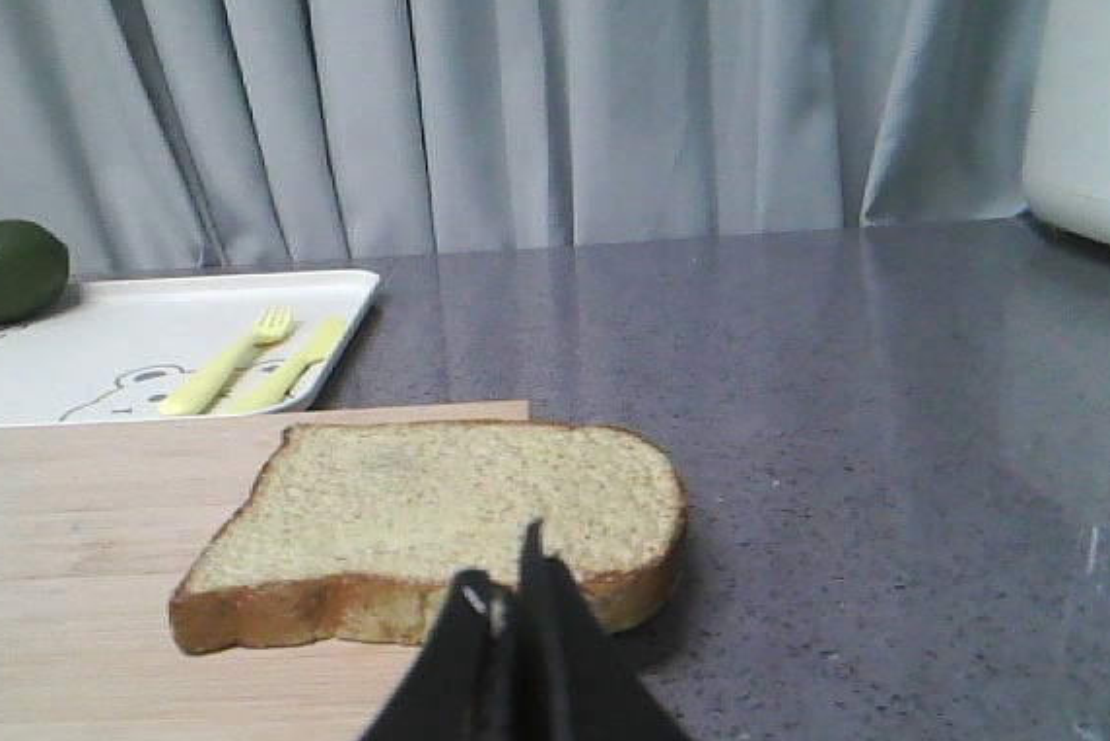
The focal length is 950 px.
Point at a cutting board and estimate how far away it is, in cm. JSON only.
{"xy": [49, 730], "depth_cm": 24.0}
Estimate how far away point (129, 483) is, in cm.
37.1
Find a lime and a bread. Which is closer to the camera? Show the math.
Lime: pixel (6, 267), depth ≈ 62.3 cm
Bread: pixel (360, 520), depth ≈ 29.2 cm
Comparison: 29.2 < 62.3
Closer to the camera: bread
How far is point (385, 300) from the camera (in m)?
0.657
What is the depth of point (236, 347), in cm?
53.7
